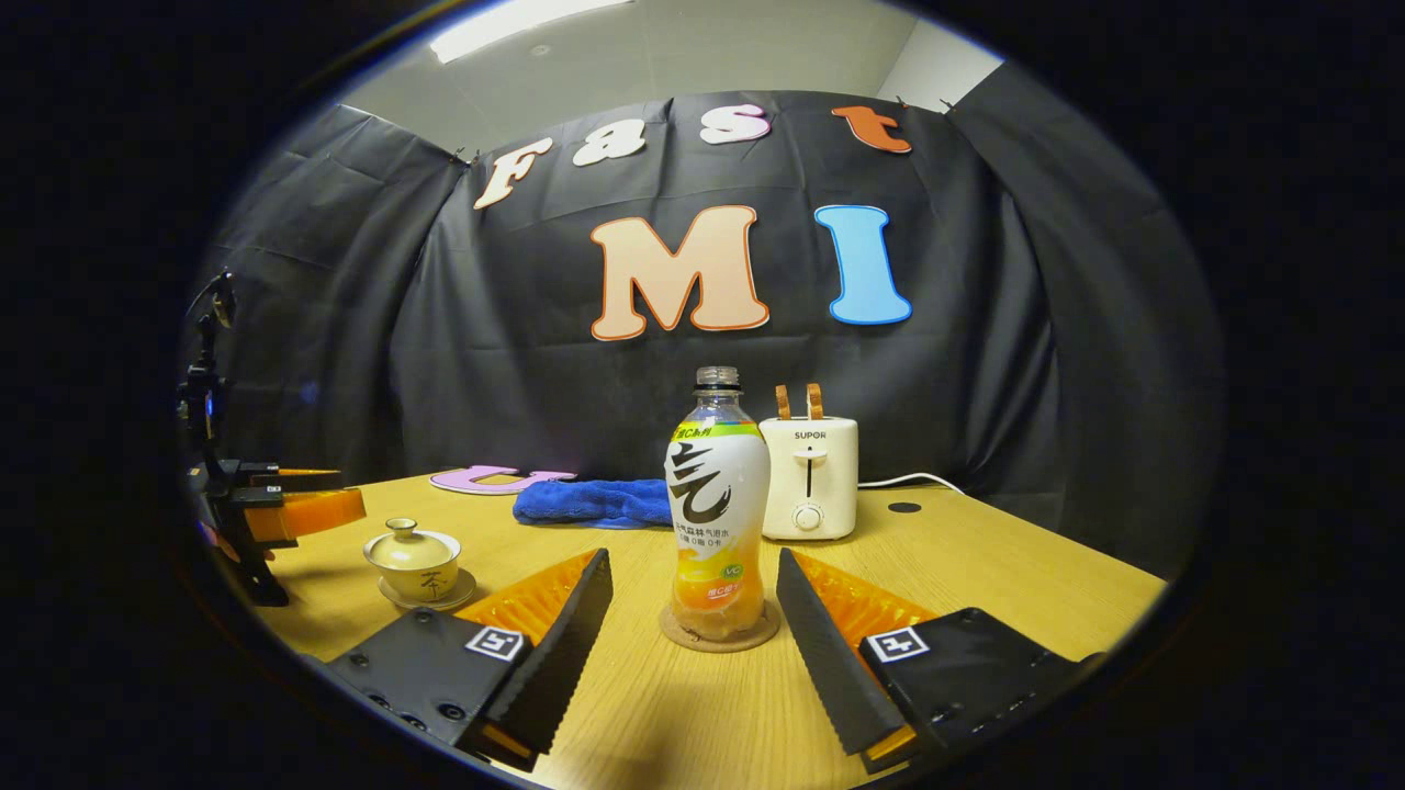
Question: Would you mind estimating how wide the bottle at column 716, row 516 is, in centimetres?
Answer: 5.8 cm

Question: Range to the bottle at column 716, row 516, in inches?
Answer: 7.7 in

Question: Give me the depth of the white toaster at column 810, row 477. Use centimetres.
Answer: 41.4 cm

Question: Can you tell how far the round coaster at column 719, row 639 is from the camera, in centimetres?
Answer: 19.9 cm

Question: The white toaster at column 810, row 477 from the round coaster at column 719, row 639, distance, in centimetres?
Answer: 26.2 cm

